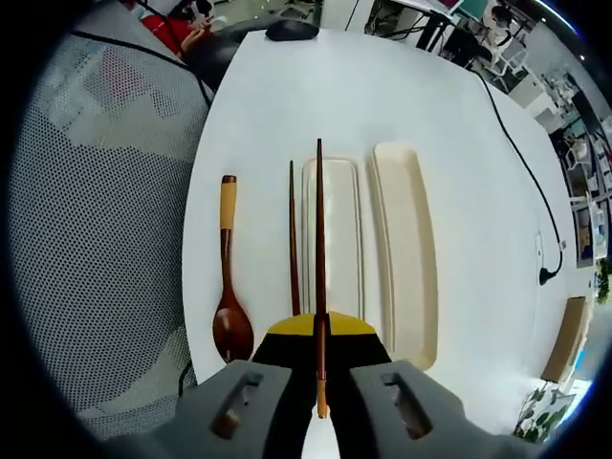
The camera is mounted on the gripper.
estimated depth of the round white table seen at (287,114) (cm):
21.6
the spot at pixel (326,72) depth (cm):
24.1
nearer to lens (the spot at pixel (274,177) / the brown wooden spoon seen at (229,277)):
brown wooden spoon seen at (229,277)
3D dist the loose dark wooden chopstick seen at (294,240) to the brown wooden spoon seen at (229,277) (cm):
7.1
depth at the loose dark wooden chopstick seen at (294,240) (cm):
18.6
the spot at pixel (272,247) distance from lens (cm):
18.3
true distance the spot at pixel (334,176) to the round white table seen at (287,114) (cm):
10.0
